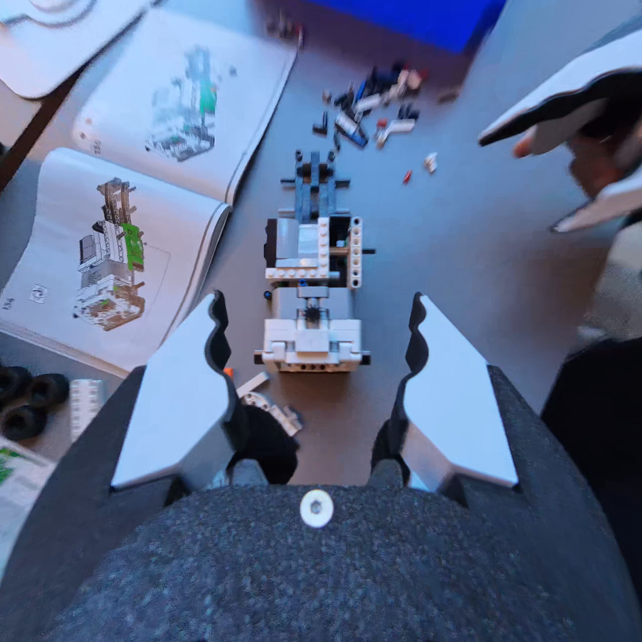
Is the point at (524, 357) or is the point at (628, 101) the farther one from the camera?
The point at (524, 357)
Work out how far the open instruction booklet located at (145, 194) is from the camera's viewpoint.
About 10.1 inches
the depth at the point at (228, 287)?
About 10.5 inches
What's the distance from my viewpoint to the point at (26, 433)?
About 9.4 inches
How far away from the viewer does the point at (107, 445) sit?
About 2.5 inches
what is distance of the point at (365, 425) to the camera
About 9.9 inches
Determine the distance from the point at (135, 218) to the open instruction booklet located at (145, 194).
About 1.0 inches
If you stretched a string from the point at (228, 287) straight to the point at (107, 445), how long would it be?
About 8.6 inches
